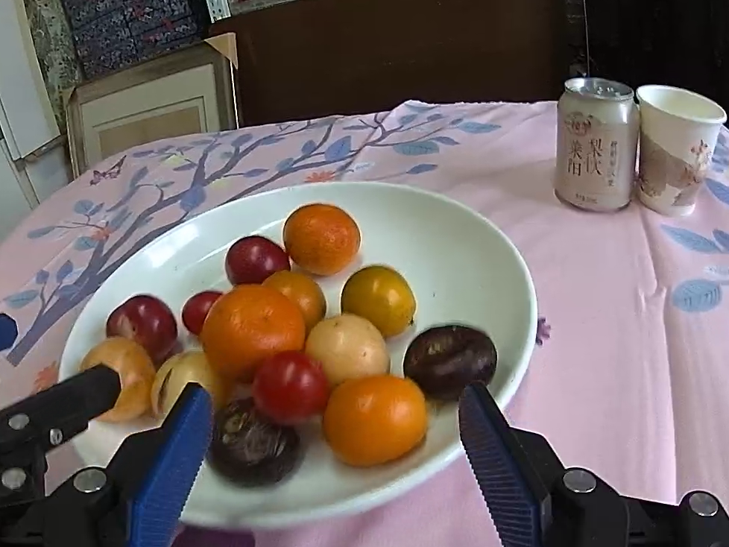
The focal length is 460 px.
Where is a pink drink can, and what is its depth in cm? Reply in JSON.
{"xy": [594, 143], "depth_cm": 27.6}
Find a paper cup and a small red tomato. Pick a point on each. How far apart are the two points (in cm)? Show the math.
Paper cup: at (676, 149), depth ≈ 24.7 cm
Small red tomato: at (291, 385), depth ≈ 16.7 cm
Offset in the image plane ≈ 28.3 cm
Depth offset = 24.7 - 16.7 = 8.0 cm
Total distance = sqrt(offset in the image plane^2 + depth offset^2) = sqrt(28.3^2 + 8.0^2) = 29.4 cm
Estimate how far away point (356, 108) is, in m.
1.09
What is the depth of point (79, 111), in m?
1.24
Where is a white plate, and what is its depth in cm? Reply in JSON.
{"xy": [484, 257], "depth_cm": 24.9}
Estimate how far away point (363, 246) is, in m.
0.30
